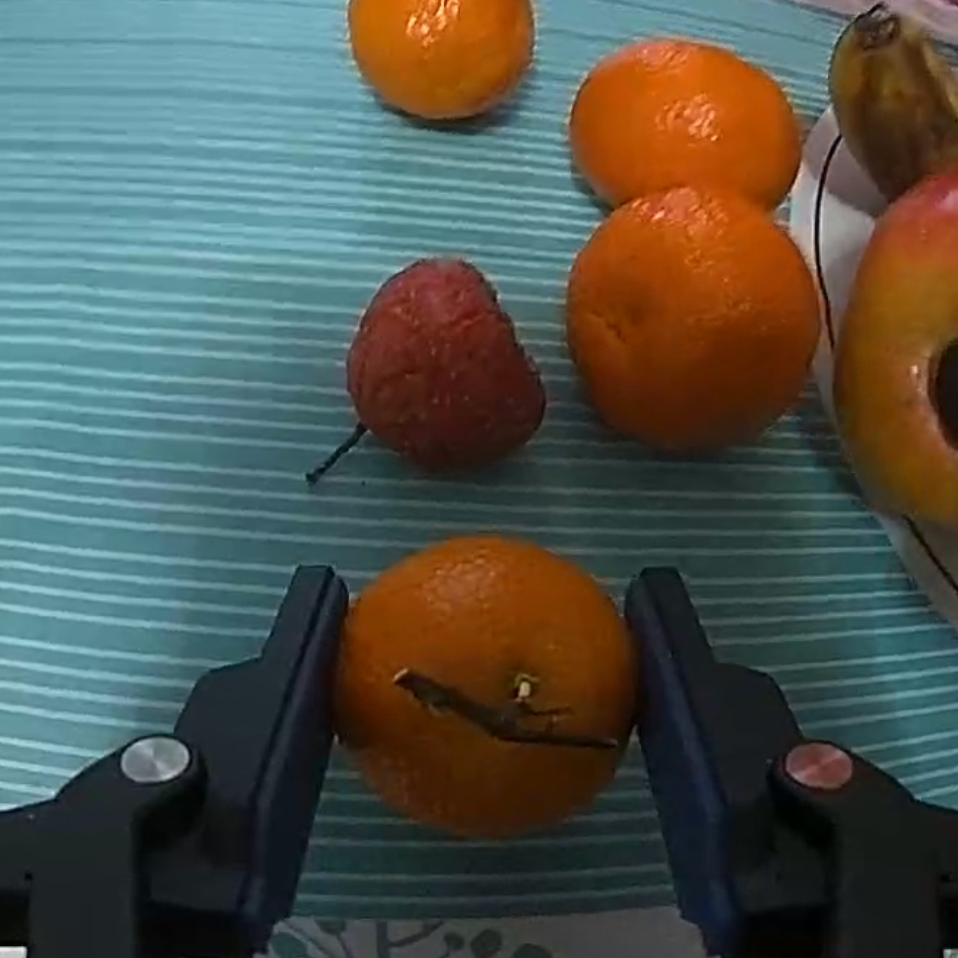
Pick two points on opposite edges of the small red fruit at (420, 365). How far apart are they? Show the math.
Real span ≈ 3.3 cm
Endpoints: (413, 263), (429, 469)
Span in the image = √((429 - 413)² + (469 - 263)²) = 207 px
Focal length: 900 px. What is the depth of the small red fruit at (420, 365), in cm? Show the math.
Depth = focal length × real span / span in the image = 900 × 3.3 / 207 = 14.3 cm
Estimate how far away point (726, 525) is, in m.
0.162
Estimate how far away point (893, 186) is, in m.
0.173
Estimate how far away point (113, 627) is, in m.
0.135
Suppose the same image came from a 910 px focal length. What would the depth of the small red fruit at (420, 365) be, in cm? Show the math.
Depth = focal length × real span / span in the image = 910 × 3.3 / 207 = 14.5 cm
